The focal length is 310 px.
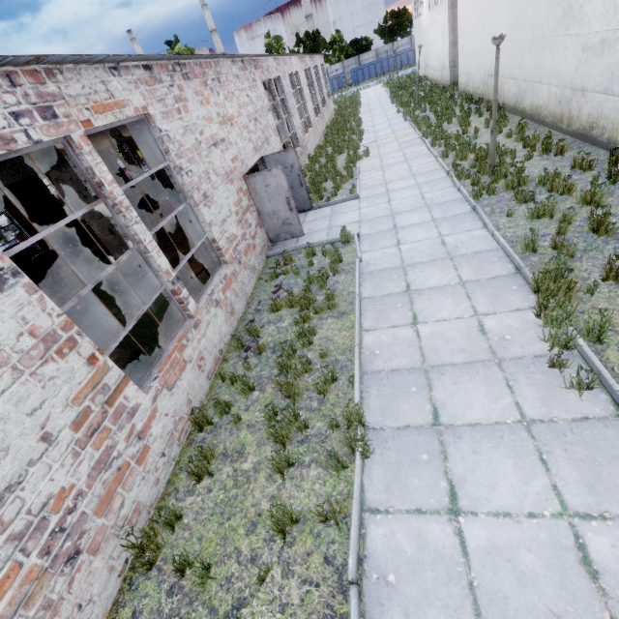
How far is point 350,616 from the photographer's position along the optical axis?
2809mm

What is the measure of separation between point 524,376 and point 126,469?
17.8ft

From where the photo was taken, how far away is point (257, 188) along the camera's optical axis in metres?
9.01

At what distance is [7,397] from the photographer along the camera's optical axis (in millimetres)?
2936

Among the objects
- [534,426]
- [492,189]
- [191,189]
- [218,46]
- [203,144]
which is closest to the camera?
[534,426]

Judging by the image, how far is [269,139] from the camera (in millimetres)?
11633

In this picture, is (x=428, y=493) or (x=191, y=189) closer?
(x=428, y=493)

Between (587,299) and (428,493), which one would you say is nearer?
(428,493)

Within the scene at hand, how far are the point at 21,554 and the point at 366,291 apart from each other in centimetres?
612

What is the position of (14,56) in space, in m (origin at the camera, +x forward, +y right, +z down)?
(3.20, -3.06, -2.62)

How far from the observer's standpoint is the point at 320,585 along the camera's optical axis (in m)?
3.15

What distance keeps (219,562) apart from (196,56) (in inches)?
371

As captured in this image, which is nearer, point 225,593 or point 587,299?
point 225,593

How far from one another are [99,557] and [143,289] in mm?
4015

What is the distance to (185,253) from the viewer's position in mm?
11820

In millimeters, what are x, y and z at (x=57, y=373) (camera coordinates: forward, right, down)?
(3389, -2759, 704)

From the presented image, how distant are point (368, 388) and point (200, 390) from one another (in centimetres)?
302

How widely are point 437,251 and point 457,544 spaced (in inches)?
222

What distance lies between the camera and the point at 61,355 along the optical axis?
3455 mm

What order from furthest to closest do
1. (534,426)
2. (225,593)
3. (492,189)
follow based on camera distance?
(492,189)
(534,426)
(225,593)

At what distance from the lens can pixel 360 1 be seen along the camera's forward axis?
232 feet

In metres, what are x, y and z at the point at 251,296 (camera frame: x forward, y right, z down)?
(8.05, -1.50, -0.34)

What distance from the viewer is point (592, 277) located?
5207 millimetres
